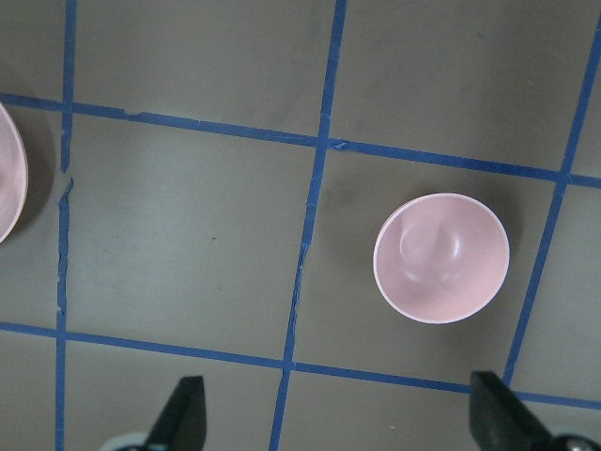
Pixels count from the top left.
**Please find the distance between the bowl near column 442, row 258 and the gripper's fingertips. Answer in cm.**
30.6

